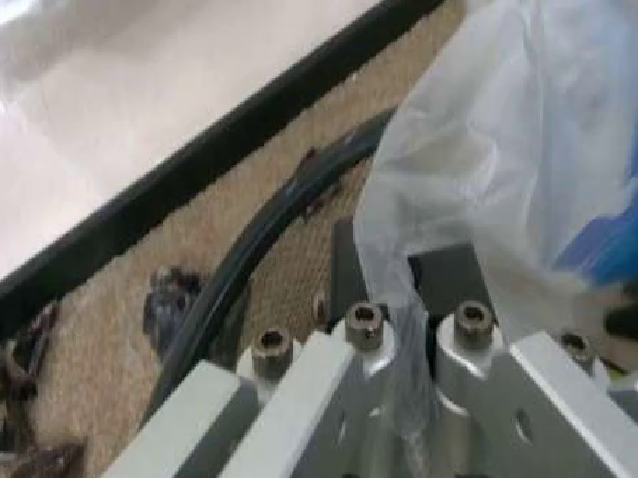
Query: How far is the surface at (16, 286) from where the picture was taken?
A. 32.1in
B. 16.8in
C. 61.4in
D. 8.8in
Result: B
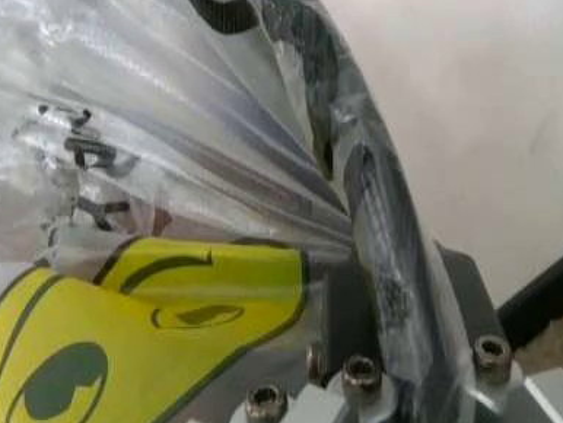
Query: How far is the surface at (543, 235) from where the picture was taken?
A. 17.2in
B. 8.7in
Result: A
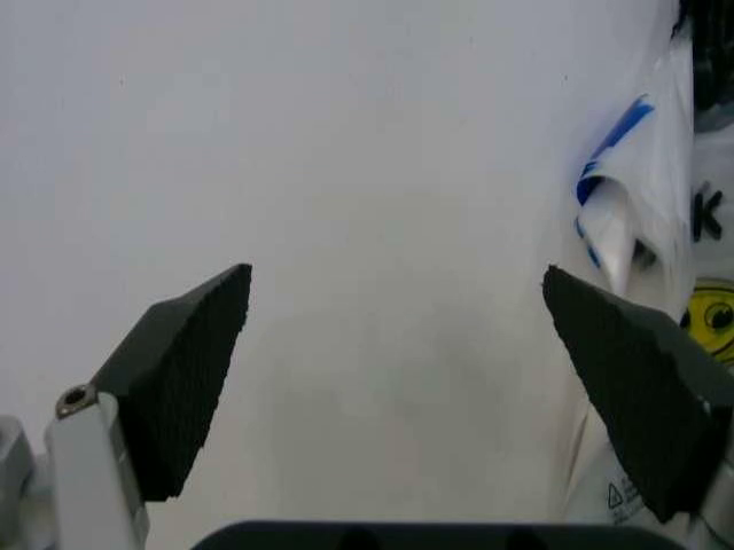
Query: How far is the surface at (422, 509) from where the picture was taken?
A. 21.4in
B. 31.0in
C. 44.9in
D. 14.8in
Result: D
